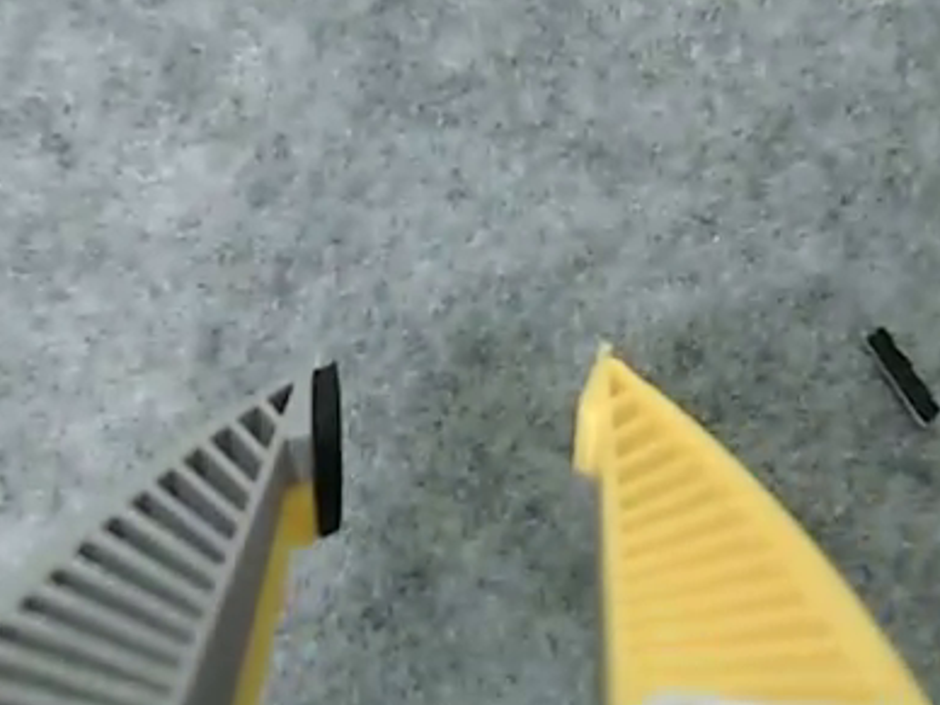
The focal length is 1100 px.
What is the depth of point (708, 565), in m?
0.097
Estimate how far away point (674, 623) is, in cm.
9.1
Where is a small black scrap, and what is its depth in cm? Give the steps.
Location: (900, 376)
Edges: (871, 330), (931, 421)
Apparent size = √((931 − 871)² + (421 − 330)²) = 109 px
Physical size ≈ 1.4 cm
Depth = focal length × physical size / apparent size = 1100 × 1.4 / 109 = 14.1 cm
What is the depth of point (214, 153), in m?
0.146
